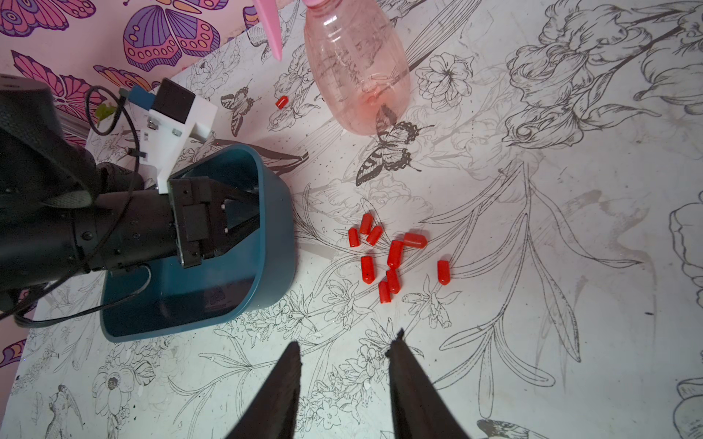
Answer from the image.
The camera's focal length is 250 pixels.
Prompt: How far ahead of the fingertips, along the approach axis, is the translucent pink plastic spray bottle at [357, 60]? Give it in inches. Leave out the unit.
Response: 6.4

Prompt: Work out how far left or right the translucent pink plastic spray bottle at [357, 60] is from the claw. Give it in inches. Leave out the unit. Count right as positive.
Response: 0.3

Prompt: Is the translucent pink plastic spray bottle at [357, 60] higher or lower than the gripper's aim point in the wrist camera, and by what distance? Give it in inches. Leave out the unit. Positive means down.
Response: -4.0

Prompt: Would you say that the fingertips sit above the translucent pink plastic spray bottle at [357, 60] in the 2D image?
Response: no

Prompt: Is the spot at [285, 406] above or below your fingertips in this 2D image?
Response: below

